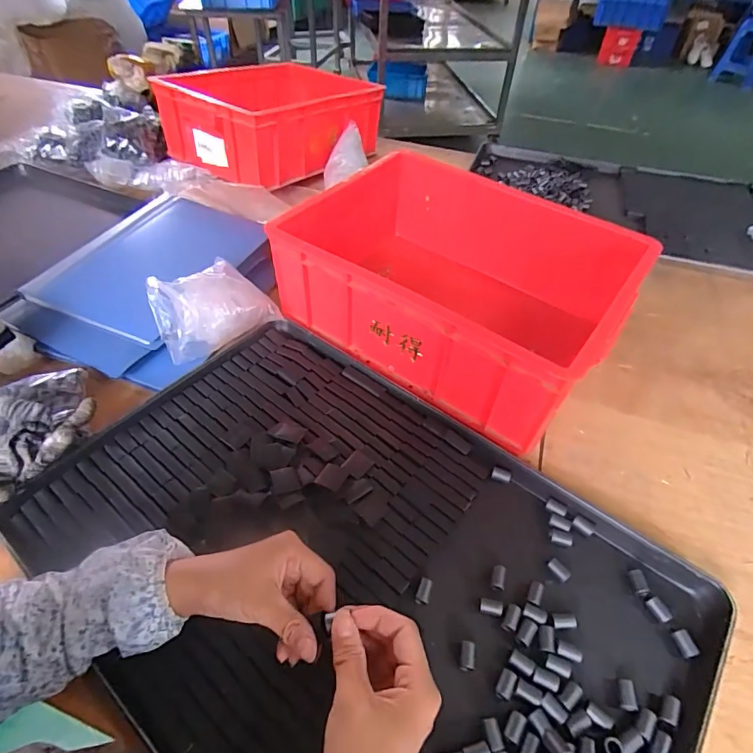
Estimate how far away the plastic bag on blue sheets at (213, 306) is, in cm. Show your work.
Edge pixels: (168, 352), (274, 302)
Actual span ≈ 15.9 cm
Span in pixels = √((274 - 168)² + (352 - 302)²) = 117 px
Focal length ≈ 460 px
Depth = focal length · actual span / span in pixels = 460 · 15.9 / 117 = 62.5 cm
